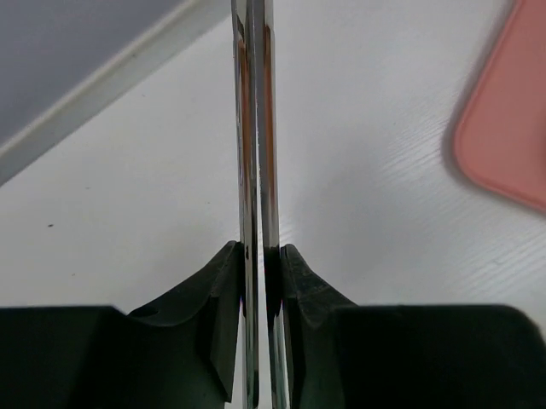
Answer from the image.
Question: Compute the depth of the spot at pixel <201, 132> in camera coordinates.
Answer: 26.8 centimetres

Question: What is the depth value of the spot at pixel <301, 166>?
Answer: 25.6 centimetres

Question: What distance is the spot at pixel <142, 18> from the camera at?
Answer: 27.2 centimetres

